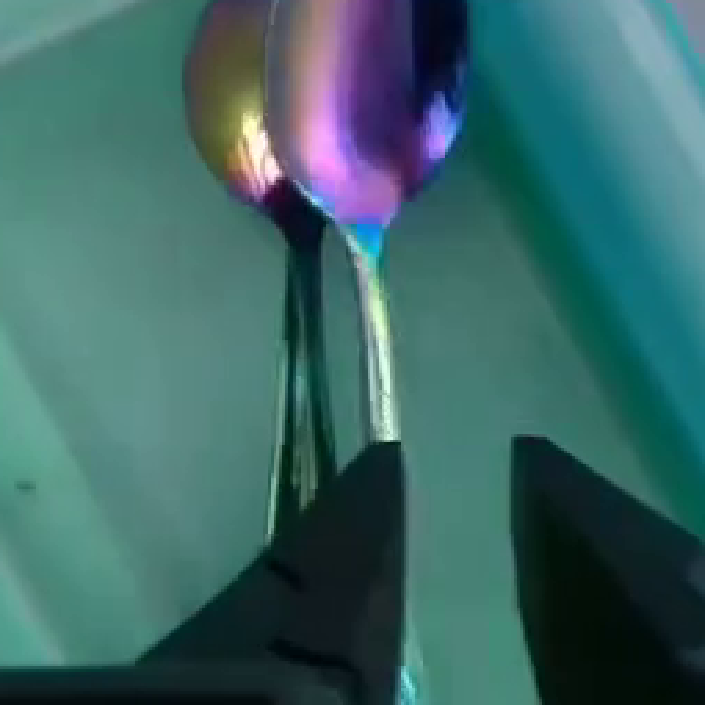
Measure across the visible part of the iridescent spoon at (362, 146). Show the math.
Physical size ≈ 2.9 cm
Edge pixels: (275, 141), (447, 151)
Size in the image = √((447 − 275)² + (151 − 141)²) = 172 px
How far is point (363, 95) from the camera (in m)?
0.140
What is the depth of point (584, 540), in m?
0.076
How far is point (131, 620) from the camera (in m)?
0.159
